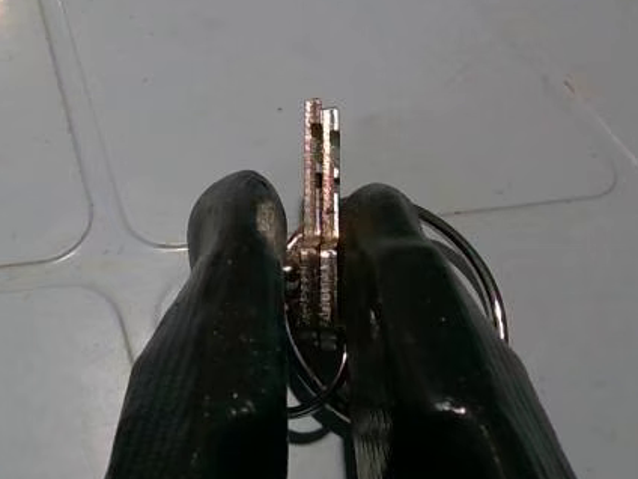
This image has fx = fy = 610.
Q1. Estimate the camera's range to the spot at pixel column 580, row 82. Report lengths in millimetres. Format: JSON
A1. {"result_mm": 157}

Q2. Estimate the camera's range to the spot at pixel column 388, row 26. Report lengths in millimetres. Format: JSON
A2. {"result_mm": 158}

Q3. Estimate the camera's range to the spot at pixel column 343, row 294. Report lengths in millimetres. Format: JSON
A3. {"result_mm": 101}

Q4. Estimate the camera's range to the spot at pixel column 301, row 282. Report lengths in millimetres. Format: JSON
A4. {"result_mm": 107}

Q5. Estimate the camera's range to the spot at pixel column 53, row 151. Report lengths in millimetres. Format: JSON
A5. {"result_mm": 116}

